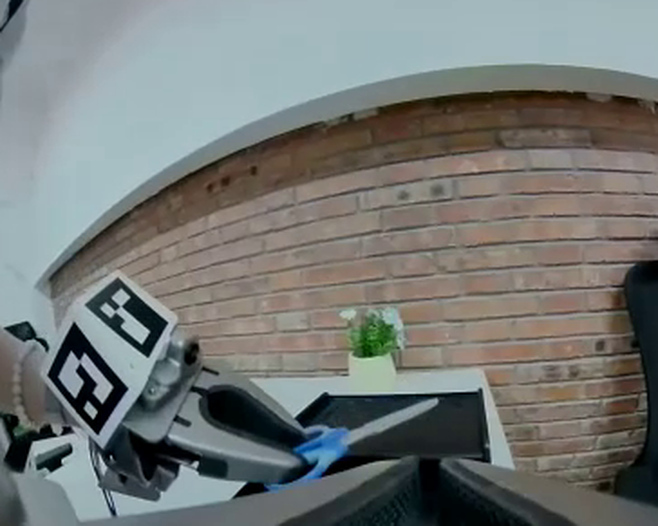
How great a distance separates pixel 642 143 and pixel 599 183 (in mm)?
198

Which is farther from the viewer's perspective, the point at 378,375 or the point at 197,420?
the point at 378,375

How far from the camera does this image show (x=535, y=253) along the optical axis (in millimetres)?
529

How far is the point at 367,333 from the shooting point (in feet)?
2.062

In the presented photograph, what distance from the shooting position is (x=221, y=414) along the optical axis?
0.223 meters

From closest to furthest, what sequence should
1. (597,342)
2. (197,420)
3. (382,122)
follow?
(197,420), (597,342), (382,122)

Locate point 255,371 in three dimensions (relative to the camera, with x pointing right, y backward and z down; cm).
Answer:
(-26.1, -91.3, 35.2)

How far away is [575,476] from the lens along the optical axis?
1.342 ft

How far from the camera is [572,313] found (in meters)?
0.475

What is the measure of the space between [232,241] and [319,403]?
2.309 feet

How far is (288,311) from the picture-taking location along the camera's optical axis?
84.7 centimetres

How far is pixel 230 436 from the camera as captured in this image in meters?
0.178

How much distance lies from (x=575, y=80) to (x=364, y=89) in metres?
0.498

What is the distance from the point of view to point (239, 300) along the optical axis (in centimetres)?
94.1

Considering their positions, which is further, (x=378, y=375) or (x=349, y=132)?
(x=349, y=132)

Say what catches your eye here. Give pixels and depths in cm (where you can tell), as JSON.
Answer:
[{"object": "container", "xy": [451, 418], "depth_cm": 26.9}, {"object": "scissors", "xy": [360, 432]}]

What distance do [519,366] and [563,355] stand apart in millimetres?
118

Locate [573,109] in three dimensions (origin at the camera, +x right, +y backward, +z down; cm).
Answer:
(57.6, -49.6, -44.3)
